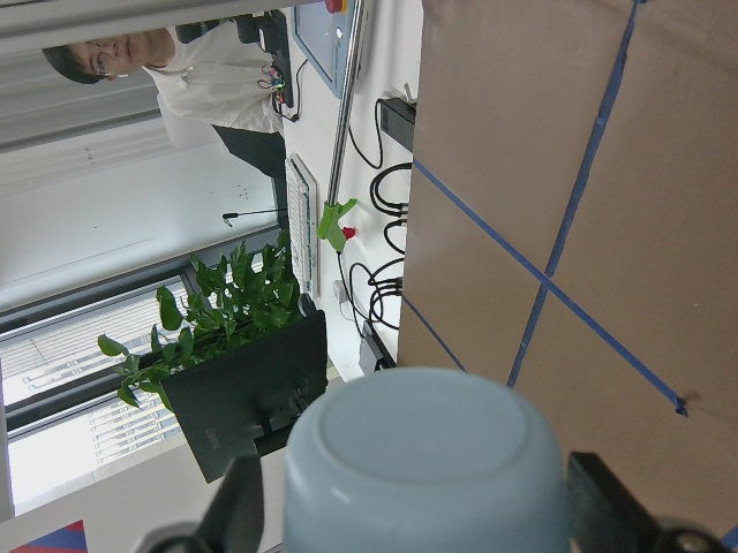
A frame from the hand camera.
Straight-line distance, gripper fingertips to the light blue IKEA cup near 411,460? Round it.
2in
